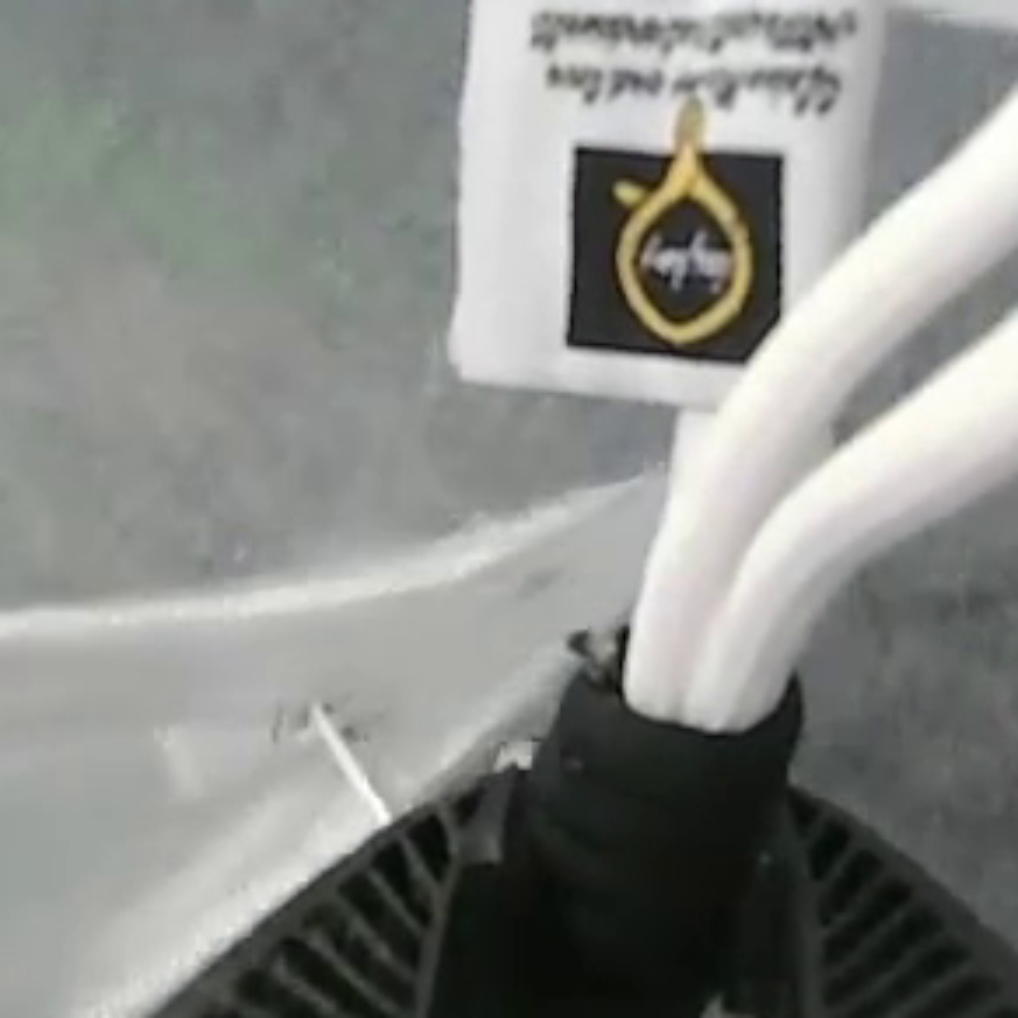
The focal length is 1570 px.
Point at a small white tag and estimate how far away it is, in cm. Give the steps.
Location: (666, 131)
Edges: (463, 172), (857, 193)
Span in the image = √((857 − 463)² + (193 − 172)²) = 395 px
True span ≈ 2.8 cm
Distance from the camera = focal length × true span ÷ span in the image = 1570 × 2.8 ÷ 395 = 11.1 cm
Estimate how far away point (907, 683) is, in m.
0.365
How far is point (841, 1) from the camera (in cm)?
10.2
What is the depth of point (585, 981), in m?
0.123
